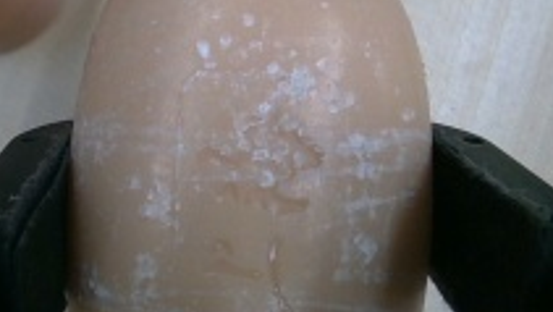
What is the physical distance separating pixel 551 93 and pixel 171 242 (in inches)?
4.39

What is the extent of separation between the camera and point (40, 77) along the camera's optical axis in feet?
0.423

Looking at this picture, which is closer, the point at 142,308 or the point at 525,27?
the point at 142,308

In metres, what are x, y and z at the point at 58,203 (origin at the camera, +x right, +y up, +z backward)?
(-0.031, -0.007, -0.078)

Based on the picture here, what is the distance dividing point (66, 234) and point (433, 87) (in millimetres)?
96

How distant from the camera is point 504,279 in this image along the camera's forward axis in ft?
0.255

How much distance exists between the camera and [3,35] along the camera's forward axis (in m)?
0.115

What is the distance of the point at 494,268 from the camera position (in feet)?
0.261

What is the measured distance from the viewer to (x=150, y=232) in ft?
0.243

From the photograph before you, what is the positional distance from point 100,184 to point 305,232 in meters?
0.028

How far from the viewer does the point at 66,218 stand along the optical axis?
8.1cm

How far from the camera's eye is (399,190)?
82 millimetres

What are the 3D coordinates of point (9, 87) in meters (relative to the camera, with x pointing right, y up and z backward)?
(-0.064, 0.016, -0.128)

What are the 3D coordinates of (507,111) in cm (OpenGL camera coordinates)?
(5.5, 1.1, -14.6)

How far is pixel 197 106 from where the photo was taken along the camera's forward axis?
74 mm

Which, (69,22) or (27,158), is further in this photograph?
(69,22)

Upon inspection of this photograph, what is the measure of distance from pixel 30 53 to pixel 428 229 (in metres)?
0.097

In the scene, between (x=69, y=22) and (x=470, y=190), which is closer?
(x=470, y=190)

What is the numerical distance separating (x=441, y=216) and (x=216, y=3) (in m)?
0.047

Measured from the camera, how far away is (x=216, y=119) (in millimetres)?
74
